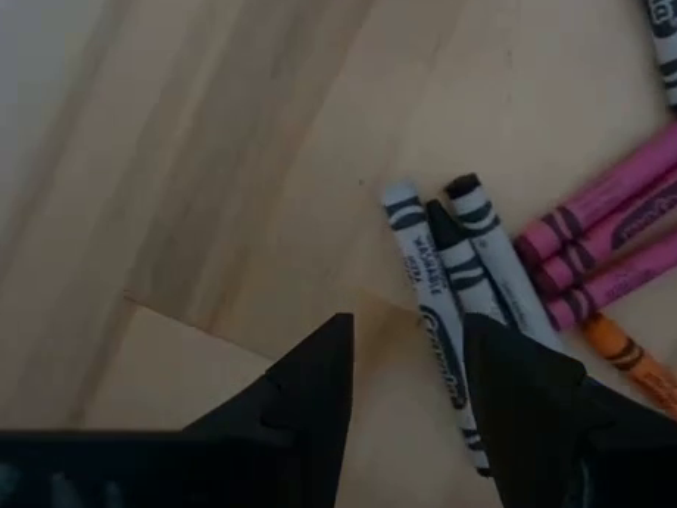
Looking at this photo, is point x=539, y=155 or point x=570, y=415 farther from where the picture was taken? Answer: That would be point x=539, y=155.
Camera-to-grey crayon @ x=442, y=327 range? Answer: Maybe 4.6 inches.
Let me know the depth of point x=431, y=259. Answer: Somewhere near 4.5 inches.
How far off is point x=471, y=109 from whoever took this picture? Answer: I'd estimate 4.5 inches.
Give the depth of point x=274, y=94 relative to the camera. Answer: About 4.4 inches from the camera.
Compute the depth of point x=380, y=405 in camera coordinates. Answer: Close to 4.8 inches.
